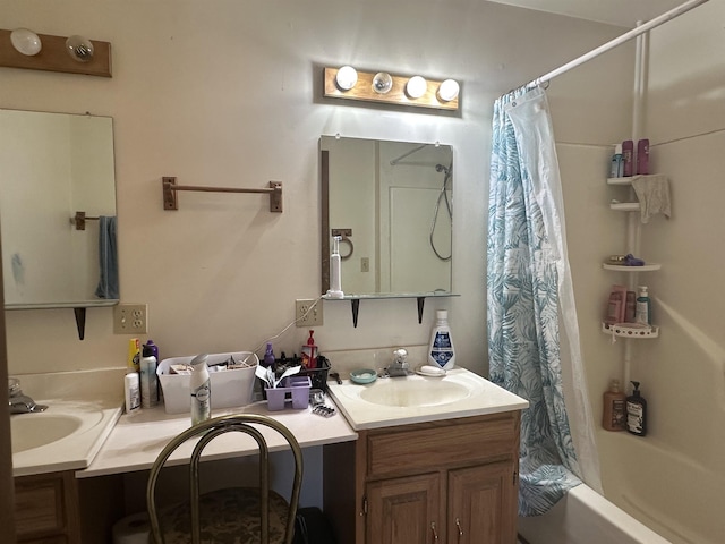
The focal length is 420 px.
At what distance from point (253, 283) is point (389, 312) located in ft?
2.06

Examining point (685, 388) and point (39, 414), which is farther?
point (685, 388)

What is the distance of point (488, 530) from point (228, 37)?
214 centimetres

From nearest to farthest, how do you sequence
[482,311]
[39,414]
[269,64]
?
[39,414], [269,64], [482,311]

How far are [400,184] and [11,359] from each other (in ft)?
5.47

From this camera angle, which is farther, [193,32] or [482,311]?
[482,311]

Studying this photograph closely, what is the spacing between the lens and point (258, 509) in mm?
1395

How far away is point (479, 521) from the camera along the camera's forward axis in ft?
4.99

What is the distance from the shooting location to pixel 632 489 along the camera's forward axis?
2.11m

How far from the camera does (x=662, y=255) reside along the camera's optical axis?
211 cm

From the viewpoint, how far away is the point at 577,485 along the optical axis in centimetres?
167

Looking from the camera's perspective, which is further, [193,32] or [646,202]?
[646,202]

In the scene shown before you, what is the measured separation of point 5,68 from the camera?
148 centimetres

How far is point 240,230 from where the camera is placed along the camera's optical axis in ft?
5.67

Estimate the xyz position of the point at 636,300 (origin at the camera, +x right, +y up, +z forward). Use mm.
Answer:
(1425, -150, 2174)

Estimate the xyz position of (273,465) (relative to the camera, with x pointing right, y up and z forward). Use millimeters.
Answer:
(-377, -819, 1771)

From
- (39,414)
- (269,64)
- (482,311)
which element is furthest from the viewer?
(482,311)

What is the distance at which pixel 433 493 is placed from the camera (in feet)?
4.77

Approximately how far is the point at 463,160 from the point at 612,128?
89 cm

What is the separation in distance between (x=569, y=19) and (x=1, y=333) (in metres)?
2.57

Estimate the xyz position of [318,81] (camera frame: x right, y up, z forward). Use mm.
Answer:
(-186, 814, 1780)

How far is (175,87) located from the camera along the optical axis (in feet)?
5.35

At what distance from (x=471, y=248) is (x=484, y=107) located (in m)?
0.68
